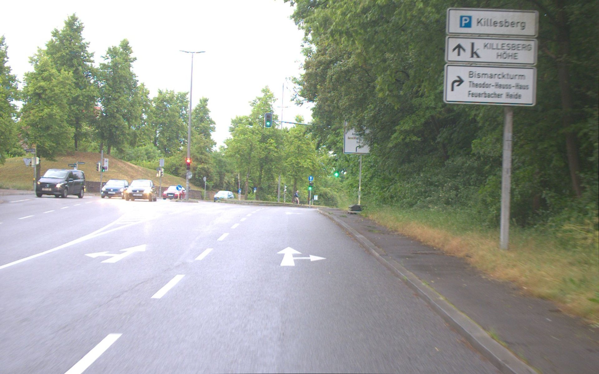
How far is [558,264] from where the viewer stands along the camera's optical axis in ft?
49.8

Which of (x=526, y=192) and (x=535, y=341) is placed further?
(x=526, y=192)

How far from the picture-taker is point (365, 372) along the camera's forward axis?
8.23m

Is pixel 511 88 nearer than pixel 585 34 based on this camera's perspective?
Yes

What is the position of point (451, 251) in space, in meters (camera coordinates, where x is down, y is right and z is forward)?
(1.28, 2.90, 20.15)

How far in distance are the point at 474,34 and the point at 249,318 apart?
321 inches

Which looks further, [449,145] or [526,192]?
[449,145]

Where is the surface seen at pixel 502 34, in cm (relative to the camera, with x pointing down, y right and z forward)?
(-243, 336, 1755)

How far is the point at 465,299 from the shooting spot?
12.4 metres

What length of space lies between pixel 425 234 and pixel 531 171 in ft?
9.21

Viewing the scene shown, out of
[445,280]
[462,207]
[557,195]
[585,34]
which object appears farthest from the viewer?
[462,207]

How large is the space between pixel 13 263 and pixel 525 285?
8.38 m

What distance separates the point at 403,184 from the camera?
40.1 meters

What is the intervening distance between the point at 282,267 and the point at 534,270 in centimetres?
508

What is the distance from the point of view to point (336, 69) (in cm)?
3339

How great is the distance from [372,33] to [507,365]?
11846 millimetres

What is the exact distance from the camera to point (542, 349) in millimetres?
8760

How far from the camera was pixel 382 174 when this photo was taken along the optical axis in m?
43.7

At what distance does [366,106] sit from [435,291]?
1847 centimetres

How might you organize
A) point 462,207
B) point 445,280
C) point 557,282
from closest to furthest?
point 557,282 < point 445,280 < point 462,207

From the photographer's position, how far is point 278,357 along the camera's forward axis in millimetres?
8787

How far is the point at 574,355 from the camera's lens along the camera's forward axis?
332 inches

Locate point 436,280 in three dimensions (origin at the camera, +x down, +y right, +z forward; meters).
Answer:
(1.31, 1.90, 14.53)
